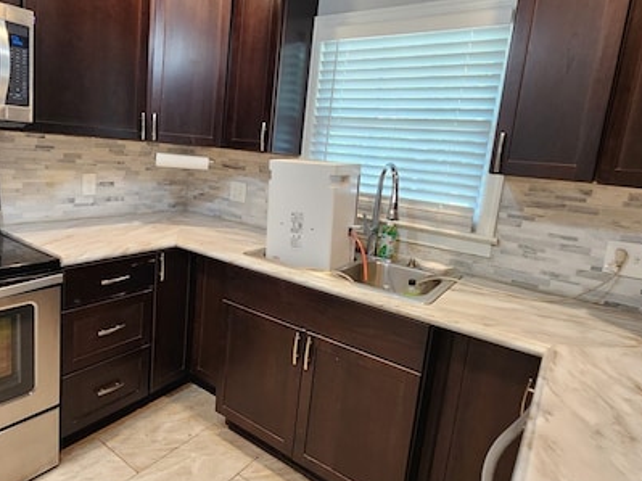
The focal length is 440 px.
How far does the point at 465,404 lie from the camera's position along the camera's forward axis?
1577 millimetres

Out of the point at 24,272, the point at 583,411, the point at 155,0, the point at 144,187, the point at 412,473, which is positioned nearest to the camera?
the point at 583,411

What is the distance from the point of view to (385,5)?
2081 millimetres

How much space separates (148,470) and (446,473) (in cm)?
116

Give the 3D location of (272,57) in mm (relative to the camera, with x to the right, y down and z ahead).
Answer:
(-244, -889, 2060)

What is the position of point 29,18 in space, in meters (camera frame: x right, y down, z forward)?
(-1.08, -0.83, 1.44)

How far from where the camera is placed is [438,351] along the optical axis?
5.22ft

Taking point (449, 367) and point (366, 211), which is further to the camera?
point (366, 211)

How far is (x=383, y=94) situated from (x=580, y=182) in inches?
36.5

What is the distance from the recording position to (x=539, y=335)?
1431 mm

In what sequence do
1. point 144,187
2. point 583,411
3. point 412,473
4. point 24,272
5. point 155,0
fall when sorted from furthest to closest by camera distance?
point 144,187 → point 155,0 → point 412,473 → point 24,272 → point 583,411

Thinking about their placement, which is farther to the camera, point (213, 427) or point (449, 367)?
point (213, 427)

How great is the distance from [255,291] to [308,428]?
0.59 meters

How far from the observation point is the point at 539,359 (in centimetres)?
142

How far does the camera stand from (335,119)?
7.46ft

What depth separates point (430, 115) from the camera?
2056 mm

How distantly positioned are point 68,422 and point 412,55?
7.26ft

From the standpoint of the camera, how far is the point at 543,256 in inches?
74.4

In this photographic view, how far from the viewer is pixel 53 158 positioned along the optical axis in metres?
2.02

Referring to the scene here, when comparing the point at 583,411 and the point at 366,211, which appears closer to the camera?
the point at 583,411

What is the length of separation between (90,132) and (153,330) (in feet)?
3.24

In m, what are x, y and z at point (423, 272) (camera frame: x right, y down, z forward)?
(0.42, 0.13, 1.97)

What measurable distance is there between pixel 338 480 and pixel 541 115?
4.94 feet
